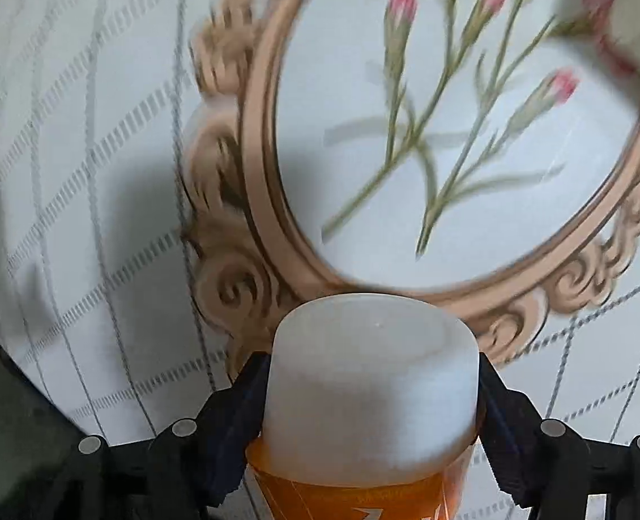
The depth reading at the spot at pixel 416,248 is 0.13 m.
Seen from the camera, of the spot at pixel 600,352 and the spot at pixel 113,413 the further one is the spot at pixel 113,413.
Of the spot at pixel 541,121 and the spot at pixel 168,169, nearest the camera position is the spot at pixel 541,121.
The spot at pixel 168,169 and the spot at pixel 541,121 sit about 0.15 m from each other.
